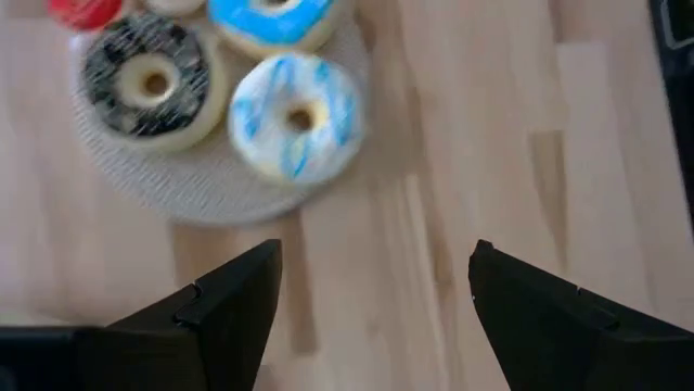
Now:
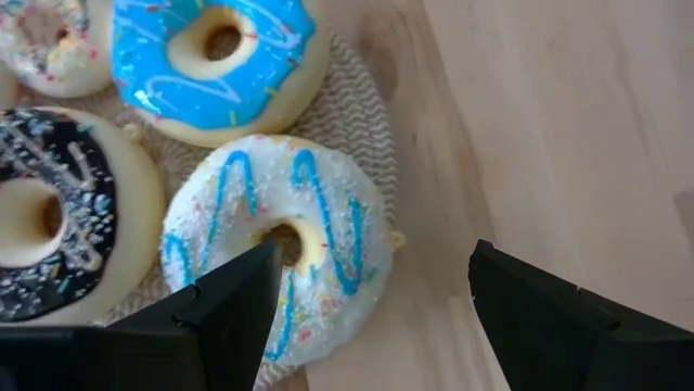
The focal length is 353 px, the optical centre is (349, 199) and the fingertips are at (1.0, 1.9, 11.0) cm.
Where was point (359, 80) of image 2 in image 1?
[353, 36]
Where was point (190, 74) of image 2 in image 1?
[259, 10]
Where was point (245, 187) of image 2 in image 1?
[287, 79]
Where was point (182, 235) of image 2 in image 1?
[247, 100]
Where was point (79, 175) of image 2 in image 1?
[189, 57]
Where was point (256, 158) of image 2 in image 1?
[295, 63]
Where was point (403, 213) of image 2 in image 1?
[373, 113]
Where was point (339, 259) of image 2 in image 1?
[336, 124]
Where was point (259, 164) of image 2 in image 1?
[296, 67]
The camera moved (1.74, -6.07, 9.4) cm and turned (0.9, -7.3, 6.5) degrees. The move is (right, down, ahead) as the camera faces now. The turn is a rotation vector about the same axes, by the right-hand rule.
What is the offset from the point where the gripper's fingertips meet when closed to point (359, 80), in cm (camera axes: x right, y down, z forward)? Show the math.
Same point in image 1: (353, 36)
Lens distortion: small
Corrected for the turn = (353, 36) rotated by (-0.9, 7.3, -6.5) degrees = (380, 40)
Disparity in y = 40 - 80 = -40 px
Pixels from centre = 40 - 199 = -159 px
Depth = (focal length * move down - pixels from centre * move ahead) / disparity = (353 * (-6.07) - (-159) * 9.4) / (-40) = (-2142.71 - (-1494.6)) / (-40) = -648.11 / (-40) = 16.2 cm
Right of the camera = (x - centre x) * depth / focal length = (359 - 349) * 16.2 / 353 = 0.5 cm
Down from the camera = (y - centre y) * depth / focal length = (80 - 199) * 16.2 / 353 = -5.5 cm
Offset = (right, down, depth) - fingertips = (0.5, -5.5, 16.2) - (1.0, 1.9, 11.0) = (-0.5, -7.4, 5.2) cm
Is that point where the fingertips would close? no
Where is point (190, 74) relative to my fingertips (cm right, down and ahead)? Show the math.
Same point in image 1: (259, 10)
Lens distortion: small
Corrected for the turn = (259, 10) rotated by (-0.9, 7.3, -6.5) degrees = (286, 31)
Disparity in x = 286 - 190 = 96 px
Pixels from centre = 286 - 349 = -63 px
Depth = (focal length * move right - pixels from centre * move ahead) / disparity = (353 * 1.74 - (-63) * 9.4) / 96 = (614.22 - (-592.2)) / 96 = 1206.42 / 96 = 12.6 cm
Right of the camera = (x - centre x) * depth / focal length = (190 - 349) * 12.6 / 353 = -5.7 cm
Down from the camera = (y - centre y) * depth / focal length = (74 - 199) * 12.6 / 353 = -4.5 cm
Offset = (right, down, depth) - fingertips = (-5.7, -4.5, 12.6) - (1.0, 1.9, 11.0) = (-6.7, -6.4, 1.6) cm
Is that point where the fingertips would close? no
